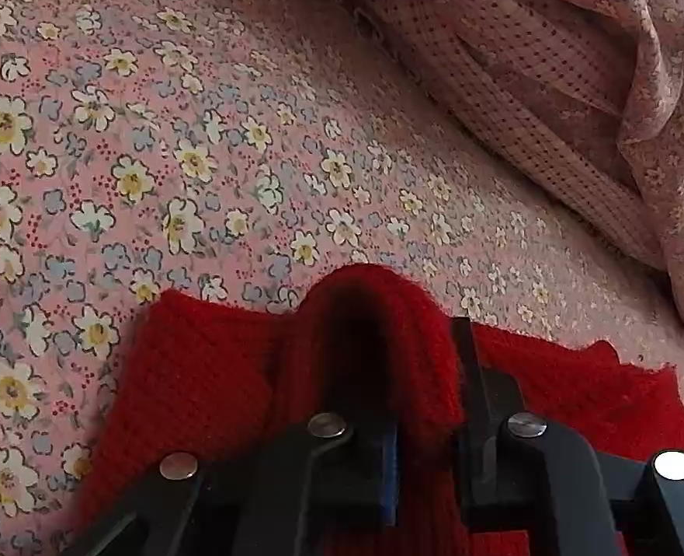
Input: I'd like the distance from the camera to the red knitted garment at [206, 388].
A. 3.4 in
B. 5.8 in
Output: A
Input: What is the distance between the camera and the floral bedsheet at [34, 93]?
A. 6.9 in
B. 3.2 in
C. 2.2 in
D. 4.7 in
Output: B
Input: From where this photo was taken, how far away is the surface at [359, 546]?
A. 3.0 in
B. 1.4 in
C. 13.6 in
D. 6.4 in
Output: A
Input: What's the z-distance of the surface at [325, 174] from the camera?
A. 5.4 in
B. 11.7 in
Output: A
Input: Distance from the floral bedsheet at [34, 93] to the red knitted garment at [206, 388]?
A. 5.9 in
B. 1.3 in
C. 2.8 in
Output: C
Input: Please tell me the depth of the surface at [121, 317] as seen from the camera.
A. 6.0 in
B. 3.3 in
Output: B
